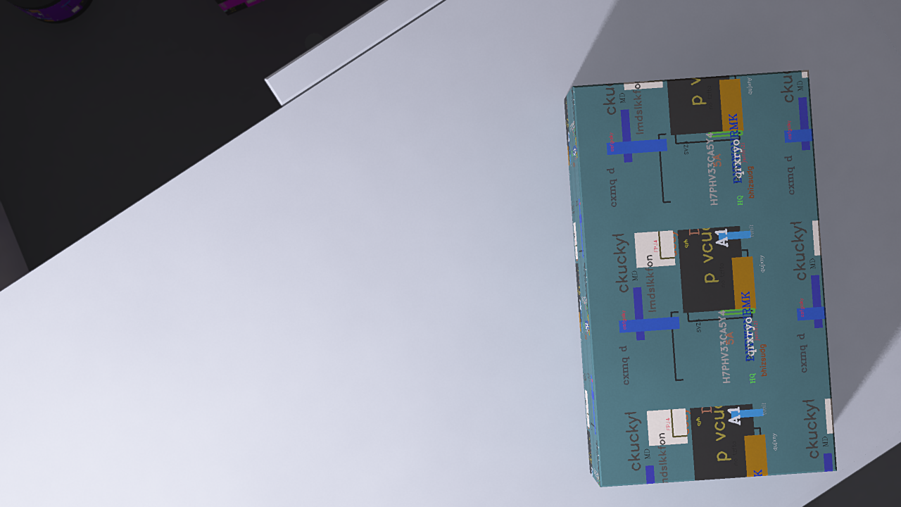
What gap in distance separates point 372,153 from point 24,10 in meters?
0.62

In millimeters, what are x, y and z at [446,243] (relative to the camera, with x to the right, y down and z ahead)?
(-2, -4, 902)

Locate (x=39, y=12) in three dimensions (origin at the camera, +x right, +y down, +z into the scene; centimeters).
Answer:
(-29.1, -17.0, 144.5)

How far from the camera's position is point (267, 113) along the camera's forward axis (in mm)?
1509

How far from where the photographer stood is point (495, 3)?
0.90 metres

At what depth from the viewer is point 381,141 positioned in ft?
2.96

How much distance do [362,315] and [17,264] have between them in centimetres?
63.4

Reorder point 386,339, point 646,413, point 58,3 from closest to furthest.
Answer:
point 646,413
point 386,339
point 58,3

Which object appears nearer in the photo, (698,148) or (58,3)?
(698,148)

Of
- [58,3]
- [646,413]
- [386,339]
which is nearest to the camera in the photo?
[646,413]

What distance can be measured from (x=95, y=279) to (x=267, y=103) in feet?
2.03

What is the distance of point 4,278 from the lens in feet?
4.63

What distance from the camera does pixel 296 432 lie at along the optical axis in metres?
0.90

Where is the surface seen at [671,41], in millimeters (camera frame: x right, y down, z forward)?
(97, -93, 903)

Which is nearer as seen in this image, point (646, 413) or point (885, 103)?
point (646, 413)

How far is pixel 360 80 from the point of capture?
90.3 cm

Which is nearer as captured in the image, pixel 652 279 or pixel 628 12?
pixel 652 279

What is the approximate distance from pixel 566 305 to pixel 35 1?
0.65 meters

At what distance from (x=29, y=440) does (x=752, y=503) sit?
320 millimetres

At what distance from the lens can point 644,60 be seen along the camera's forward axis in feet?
2.96

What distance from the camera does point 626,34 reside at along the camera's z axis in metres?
0.90

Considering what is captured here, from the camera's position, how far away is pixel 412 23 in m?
0.90

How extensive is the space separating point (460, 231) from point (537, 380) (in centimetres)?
7.4
